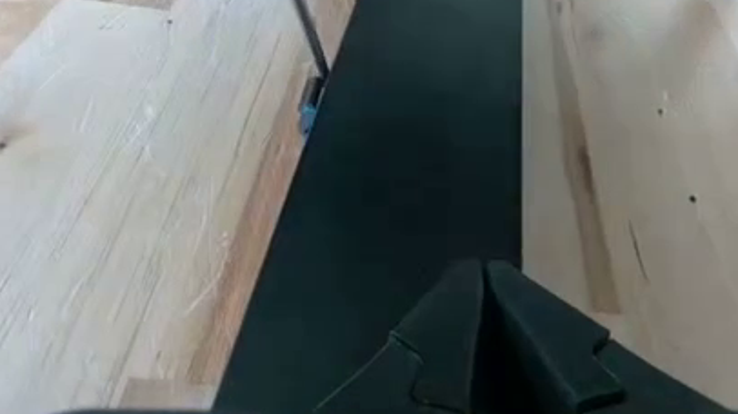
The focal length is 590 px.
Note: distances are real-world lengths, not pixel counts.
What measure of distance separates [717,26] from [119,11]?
30.5 cm

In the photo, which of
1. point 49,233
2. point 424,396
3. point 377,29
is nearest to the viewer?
point 424,396

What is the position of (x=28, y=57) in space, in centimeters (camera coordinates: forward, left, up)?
(24.8, 13.7, 6.1)

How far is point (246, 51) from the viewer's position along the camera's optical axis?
0.26 m

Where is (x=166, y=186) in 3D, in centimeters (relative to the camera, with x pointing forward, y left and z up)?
(21.3, 7.0, 0.8)

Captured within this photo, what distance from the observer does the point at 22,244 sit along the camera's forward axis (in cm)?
19.6

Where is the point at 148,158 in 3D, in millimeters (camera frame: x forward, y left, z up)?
(220, 79, 18)

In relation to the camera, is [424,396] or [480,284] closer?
[424,396]

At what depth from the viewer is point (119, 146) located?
22.3 cm

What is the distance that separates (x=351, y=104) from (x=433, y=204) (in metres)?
0.04

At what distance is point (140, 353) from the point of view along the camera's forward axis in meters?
0.18

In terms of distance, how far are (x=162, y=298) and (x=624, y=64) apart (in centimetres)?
23.1

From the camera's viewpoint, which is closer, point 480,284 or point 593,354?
point 593,354

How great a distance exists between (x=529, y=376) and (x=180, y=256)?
5.75 inches

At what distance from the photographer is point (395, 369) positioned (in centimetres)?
6.6

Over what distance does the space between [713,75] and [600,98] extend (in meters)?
0.07

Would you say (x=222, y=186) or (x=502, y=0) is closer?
(x=502, y=0)

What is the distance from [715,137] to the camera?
9.86 inches

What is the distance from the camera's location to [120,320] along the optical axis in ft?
0.60

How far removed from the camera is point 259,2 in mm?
281

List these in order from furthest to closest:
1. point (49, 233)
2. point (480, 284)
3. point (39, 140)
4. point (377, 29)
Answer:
point (39, 140), point (49, 233), point (377, 29), point (480, 284)

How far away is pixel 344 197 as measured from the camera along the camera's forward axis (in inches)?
5.39

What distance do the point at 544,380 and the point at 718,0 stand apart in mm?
342
